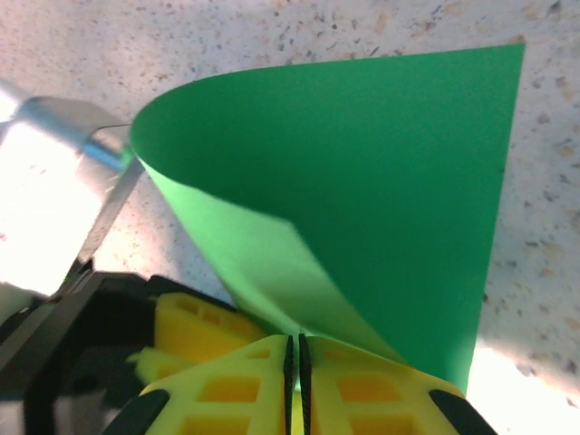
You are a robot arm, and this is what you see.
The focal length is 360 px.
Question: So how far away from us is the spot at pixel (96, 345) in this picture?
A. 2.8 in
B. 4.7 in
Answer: B

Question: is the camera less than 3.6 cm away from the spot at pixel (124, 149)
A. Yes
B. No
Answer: B

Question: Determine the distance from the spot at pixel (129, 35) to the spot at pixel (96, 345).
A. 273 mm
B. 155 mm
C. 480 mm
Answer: B

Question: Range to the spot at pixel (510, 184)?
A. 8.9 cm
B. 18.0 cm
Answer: A

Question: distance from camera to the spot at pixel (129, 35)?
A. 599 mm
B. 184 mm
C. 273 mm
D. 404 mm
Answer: B

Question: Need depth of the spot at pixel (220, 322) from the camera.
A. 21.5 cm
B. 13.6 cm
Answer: B

